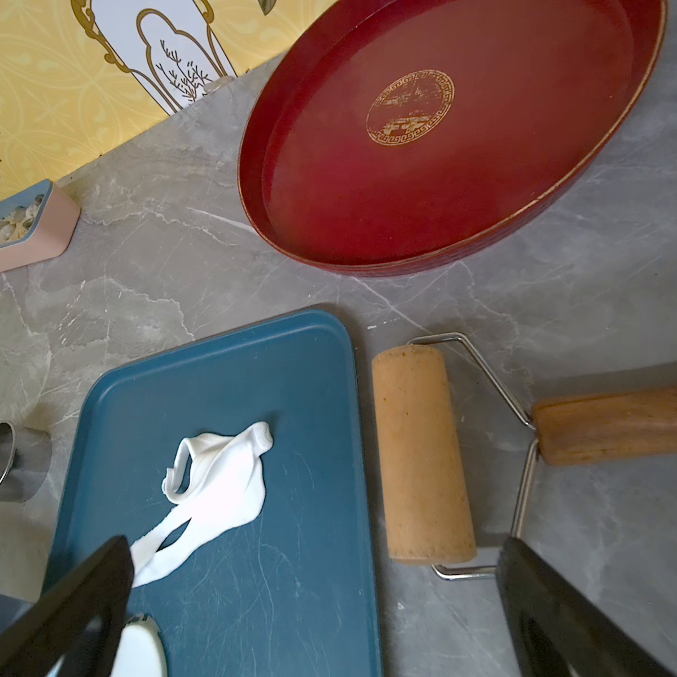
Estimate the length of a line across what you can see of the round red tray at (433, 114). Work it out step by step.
True size ≈ 28.3 cm
Edges: (244, 137), (609, 137)
Apparent size = 609 − 244 = 365 px
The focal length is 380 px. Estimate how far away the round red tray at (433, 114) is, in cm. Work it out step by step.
Distance = focal length × true size / apparent size = 380 × 28.3 / 365 = 29.5 cm
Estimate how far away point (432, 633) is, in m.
0.185
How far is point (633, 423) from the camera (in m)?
0.156
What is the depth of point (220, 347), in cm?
31.1
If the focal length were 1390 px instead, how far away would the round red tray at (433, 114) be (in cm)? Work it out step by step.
Distance = focal length × true size / apparent size = 1390 × 28.3 / 365 = 107.8 cm
